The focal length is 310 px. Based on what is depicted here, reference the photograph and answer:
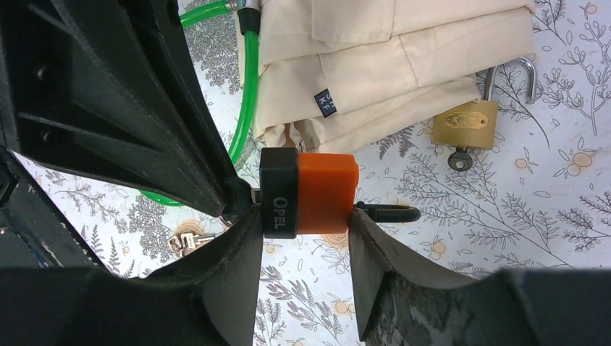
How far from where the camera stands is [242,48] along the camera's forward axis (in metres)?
0.312

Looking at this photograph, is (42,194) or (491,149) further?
(42,194)

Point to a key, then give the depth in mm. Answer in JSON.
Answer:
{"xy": [465, 125], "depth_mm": 255}

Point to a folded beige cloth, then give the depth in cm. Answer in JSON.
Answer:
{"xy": [390, 64], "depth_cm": 25.1}

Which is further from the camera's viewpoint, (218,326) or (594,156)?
(594,156)

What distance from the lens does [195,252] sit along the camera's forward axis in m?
0.091

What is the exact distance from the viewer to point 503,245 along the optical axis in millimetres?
258

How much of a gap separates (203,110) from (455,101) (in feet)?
0.666

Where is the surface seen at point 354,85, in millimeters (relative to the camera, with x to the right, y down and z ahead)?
(40, -72, 259)

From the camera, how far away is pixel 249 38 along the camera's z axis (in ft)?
0.964

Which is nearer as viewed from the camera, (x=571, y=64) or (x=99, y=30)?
(x=99, y=30)

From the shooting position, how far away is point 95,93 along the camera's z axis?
0.112 metres

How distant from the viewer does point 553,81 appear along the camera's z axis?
25.2 centimetres

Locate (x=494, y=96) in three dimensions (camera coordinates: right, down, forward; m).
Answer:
(0.162, -0.066, 0.265)

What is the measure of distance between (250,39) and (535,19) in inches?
9.71

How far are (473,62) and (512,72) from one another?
0.058 m

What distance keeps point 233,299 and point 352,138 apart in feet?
0.695

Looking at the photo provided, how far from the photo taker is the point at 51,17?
0.090 meters

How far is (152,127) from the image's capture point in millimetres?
117
